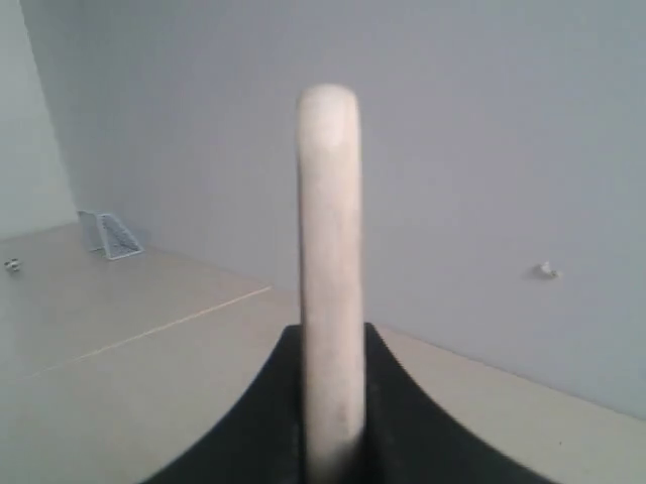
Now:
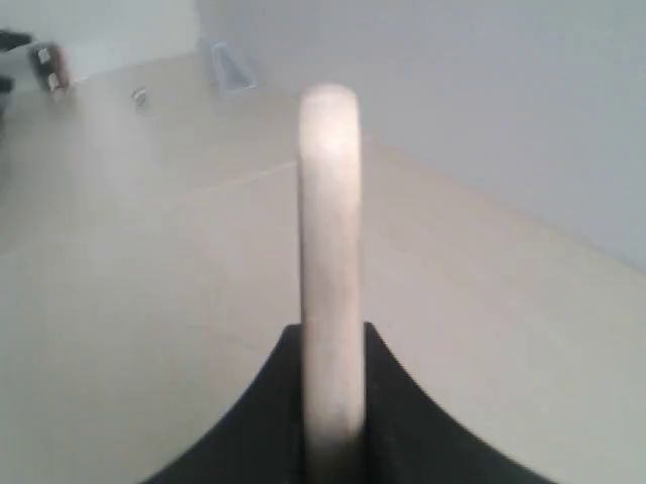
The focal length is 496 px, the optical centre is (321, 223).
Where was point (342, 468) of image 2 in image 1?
moved
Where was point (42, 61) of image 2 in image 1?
out of view
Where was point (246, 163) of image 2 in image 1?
[140, 325]
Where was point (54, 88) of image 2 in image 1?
out of view
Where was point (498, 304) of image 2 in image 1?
hidden
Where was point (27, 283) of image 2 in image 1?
out of view
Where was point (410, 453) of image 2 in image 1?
on the gripper
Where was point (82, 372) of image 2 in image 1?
out of view
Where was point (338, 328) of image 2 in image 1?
moved
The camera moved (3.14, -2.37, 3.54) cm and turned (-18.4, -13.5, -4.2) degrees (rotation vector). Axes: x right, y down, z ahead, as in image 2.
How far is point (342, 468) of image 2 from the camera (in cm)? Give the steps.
Same point in image 1: it moved, so can't triangulate
Depth by eye ~ 8.3 cm
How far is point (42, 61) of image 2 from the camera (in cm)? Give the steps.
Same point in image 1: out of view, so can't triangulate
Depth by eye ~ 177.4 cm
